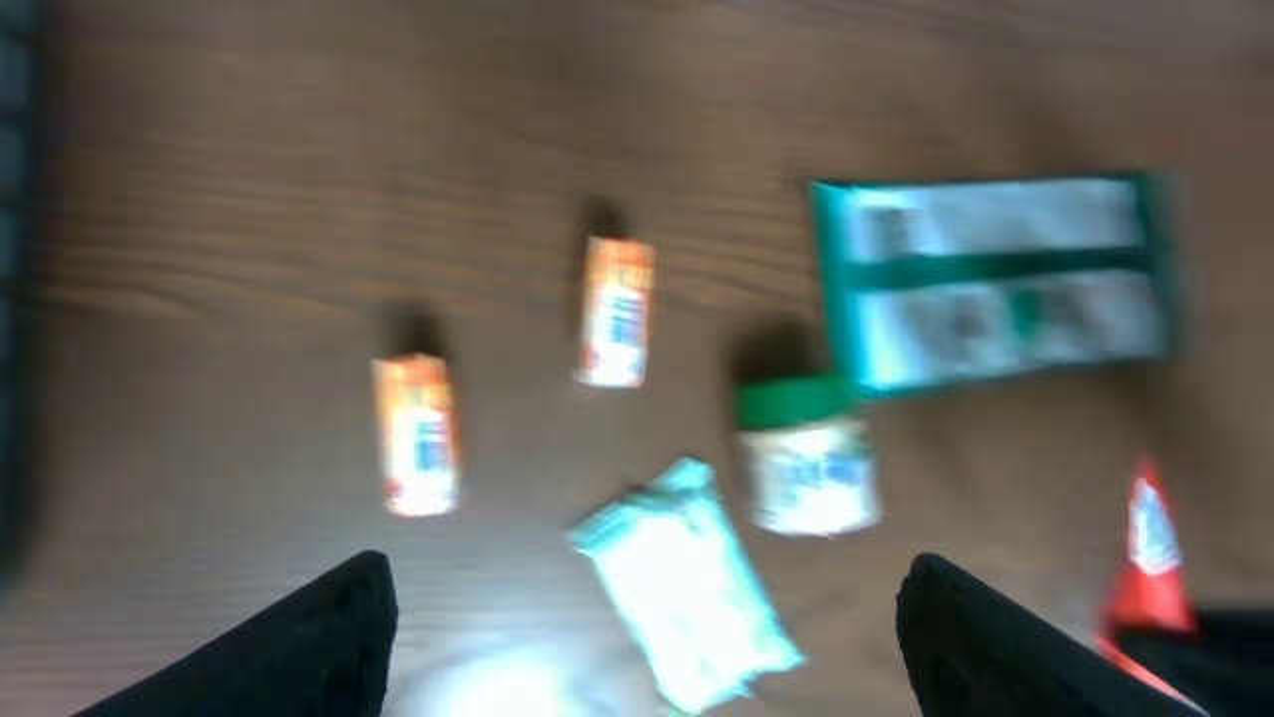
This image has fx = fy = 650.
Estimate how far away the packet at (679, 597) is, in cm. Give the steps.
Real size: about 7.7 cm
Endpoints: (630, 628), (744, 559)
Apparent size = sqrt((744 - 630)^2 + (628 - 559)^2) = 133 px
Depth = focal length * real size / apparent size = 650 * 7.7 / 133 = 37.6 cm
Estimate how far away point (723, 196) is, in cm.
40.6
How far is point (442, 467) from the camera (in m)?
0.306
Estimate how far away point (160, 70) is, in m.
0.328
